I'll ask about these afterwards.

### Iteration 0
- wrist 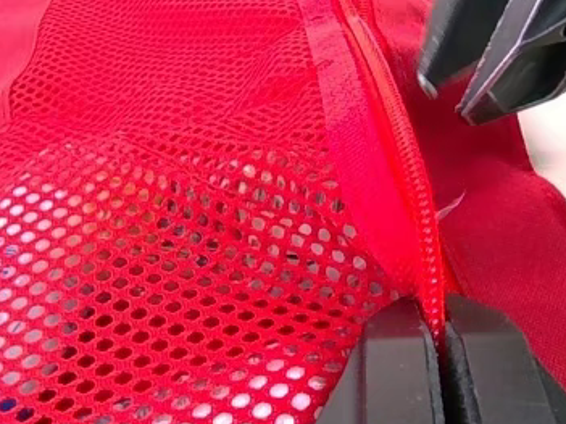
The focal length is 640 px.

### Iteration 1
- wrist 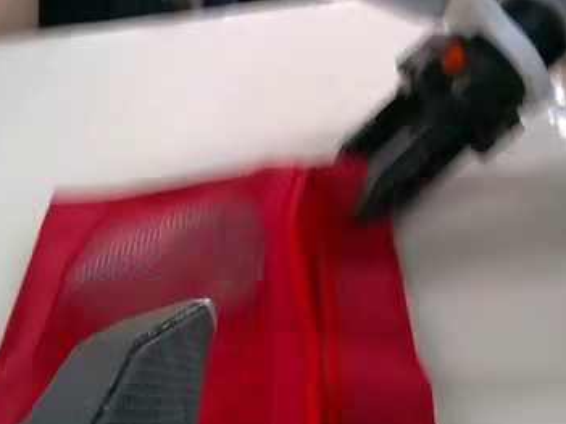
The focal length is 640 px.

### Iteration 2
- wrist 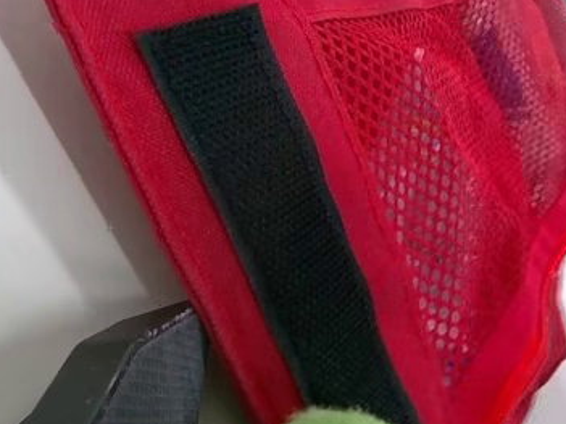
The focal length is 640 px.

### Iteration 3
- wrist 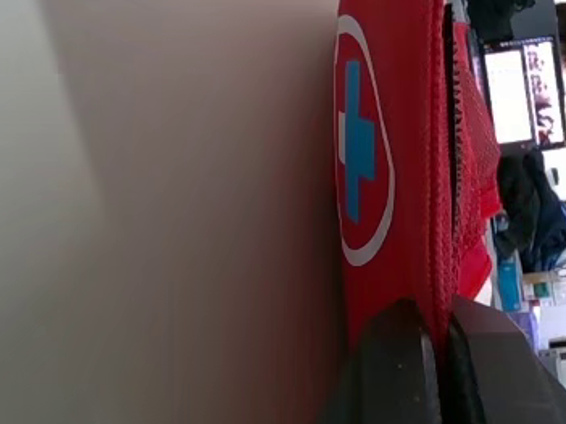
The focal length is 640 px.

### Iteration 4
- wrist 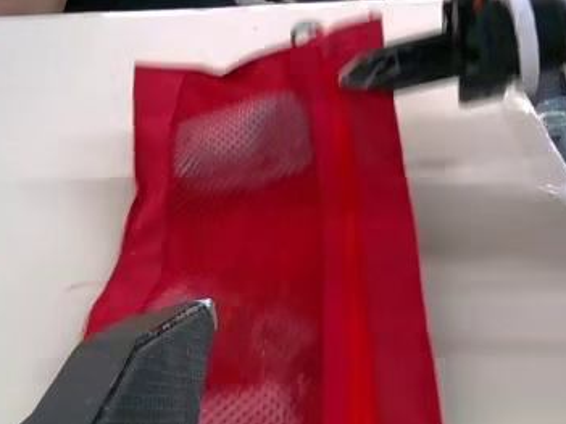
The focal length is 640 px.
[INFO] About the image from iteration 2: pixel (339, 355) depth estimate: 109 millimeters
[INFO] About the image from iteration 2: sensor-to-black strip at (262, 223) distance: 104 millimeters
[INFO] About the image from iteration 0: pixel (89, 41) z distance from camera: 190 millimeters
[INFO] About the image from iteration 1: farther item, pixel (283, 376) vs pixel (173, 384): pixel (283, 376)
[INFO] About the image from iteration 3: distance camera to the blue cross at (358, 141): 126 millimeters
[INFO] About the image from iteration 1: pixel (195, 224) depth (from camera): 293 millimeters
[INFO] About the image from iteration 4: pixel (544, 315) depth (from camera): 311 millimeters
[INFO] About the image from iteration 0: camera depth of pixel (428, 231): 97 millimeters
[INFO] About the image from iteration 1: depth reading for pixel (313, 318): 243 millimeters
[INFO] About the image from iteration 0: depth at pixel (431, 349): 72 millimeters
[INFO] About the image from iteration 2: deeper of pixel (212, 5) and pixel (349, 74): pixel (349, 74)
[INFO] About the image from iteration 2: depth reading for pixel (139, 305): 96 millimeters
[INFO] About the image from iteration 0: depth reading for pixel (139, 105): 163 millimeters
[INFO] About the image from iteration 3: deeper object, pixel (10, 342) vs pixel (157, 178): pixel (157, 178)
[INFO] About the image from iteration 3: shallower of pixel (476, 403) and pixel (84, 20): pixel (476, 403)
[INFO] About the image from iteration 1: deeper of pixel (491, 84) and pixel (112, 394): pixel (491, 84)
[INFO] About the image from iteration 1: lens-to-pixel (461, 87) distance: 278 millimeters
